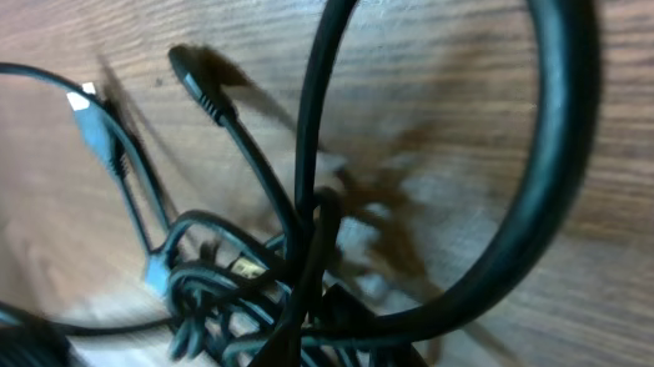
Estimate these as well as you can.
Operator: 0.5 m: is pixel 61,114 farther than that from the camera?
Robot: No.
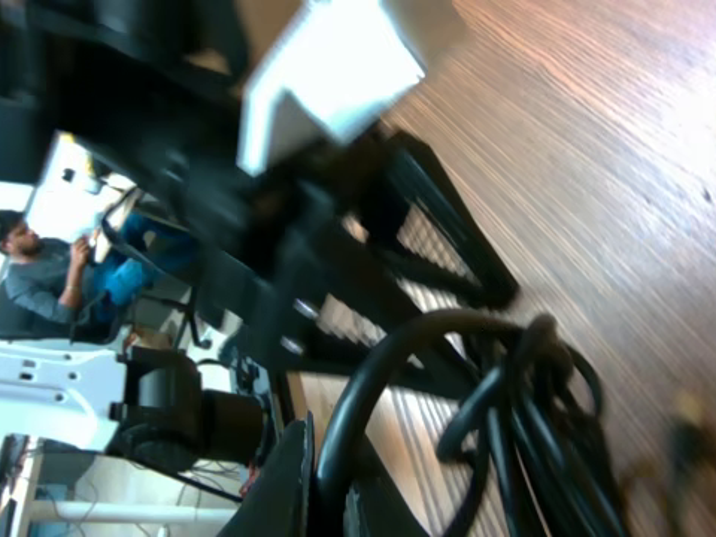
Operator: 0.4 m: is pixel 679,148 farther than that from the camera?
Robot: No.
